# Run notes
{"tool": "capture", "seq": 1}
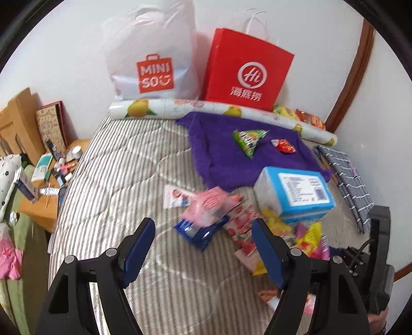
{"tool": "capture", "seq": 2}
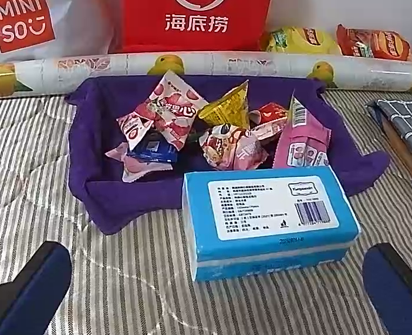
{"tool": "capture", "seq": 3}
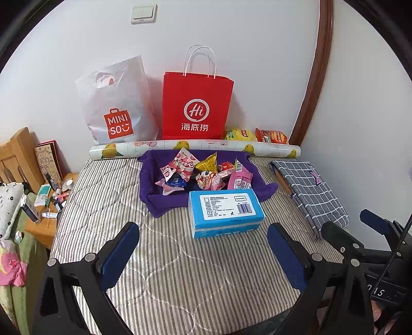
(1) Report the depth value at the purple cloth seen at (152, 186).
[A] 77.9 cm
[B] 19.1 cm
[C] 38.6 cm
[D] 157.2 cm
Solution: C
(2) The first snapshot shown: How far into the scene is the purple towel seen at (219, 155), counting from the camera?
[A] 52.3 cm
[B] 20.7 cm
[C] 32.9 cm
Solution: C
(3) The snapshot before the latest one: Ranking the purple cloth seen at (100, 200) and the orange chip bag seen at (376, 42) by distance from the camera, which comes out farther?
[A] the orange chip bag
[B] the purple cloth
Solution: A
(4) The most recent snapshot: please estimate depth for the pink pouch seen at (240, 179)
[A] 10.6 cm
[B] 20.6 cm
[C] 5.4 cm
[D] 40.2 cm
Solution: D
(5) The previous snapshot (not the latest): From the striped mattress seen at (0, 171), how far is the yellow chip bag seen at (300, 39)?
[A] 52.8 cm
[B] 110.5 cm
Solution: A
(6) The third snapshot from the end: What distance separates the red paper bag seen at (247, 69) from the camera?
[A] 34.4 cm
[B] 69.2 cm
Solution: A
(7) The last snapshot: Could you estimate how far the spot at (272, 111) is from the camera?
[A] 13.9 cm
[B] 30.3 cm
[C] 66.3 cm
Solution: C
